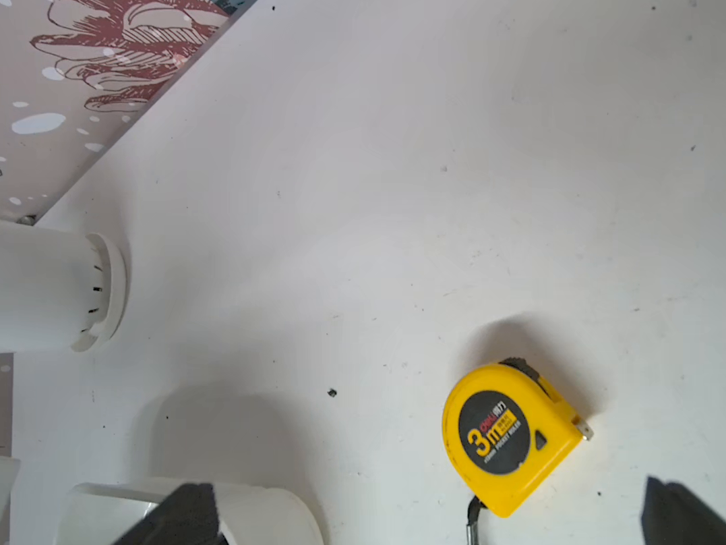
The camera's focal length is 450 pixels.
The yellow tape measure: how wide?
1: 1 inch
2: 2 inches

2

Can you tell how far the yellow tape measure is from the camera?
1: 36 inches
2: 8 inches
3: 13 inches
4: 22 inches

2

